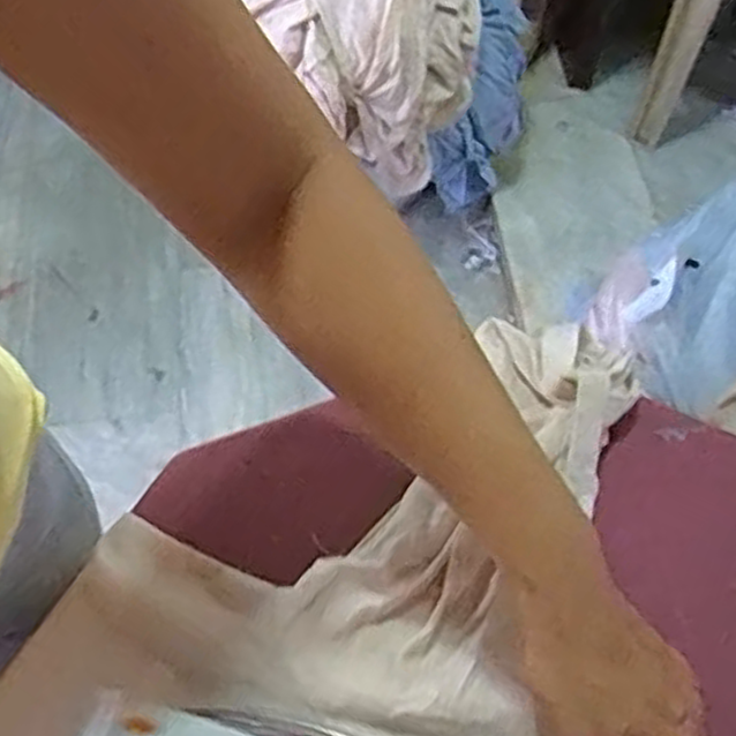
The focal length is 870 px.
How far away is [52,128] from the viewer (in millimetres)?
1723

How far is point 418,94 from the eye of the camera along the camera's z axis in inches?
48.90

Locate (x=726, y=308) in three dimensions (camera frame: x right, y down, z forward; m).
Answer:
(0.464, -0.077, 1.119)

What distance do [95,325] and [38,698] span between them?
1150mm

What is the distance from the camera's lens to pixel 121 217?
1655 millimetres

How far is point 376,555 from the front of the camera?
0.488 m

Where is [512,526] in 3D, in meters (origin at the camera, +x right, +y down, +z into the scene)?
(0.061, 0.066, 0.370)

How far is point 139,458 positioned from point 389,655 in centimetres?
105.1

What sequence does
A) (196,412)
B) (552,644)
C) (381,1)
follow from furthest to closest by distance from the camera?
1. (196,412)
2. (381,1)
3. (552,644)

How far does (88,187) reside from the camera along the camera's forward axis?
168.9 centimetres

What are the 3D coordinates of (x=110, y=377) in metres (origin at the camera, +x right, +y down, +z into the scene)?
(-0.445, 0.016, 1.508)

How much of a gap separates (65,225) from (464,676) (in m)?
1.429

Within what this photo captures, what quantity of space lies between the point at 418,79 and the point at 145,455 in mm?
742

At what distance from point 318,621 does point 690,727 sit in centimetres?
19.0

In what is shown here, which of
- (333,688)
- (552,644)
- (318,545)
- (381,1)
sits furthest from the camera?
(381,1)

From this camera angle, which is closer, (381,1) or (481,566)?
(481,566)

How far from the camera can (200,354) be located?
152.2 centimetres

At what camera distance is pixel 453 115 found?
1337 mm

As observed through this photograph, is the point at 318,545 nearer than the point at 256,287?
No

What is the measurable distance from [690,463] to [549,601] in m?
0.188

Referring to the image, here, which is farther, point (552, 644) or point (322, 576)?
point (322, 576)

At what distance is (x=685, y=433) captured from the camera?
524 mm

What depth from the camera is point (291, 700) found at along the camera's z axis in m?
0.457
